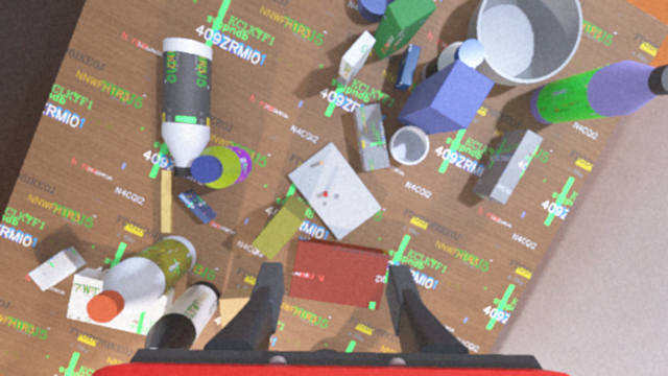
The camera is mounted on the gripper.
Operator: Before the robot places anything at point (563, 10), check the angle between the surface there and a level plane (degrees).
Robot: about 83°
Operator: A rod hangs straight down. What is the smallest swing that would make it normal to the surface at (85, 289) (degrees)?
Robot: about 0°
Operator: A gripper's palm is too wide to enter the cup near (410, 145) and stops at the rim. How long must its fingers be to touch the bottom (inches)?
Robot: about 1.5 inches
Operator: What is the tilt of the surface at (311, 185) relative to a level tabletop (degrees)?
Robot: about 0°
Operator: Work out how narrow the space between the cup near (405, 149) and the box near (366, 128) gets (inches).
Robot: about 0.2 inches
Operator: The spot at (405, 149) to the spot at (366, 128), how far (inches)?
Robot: about 3.0 inches
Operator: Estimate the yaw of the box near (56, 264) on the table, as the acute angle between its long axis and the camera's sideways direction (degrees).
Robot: about 33°
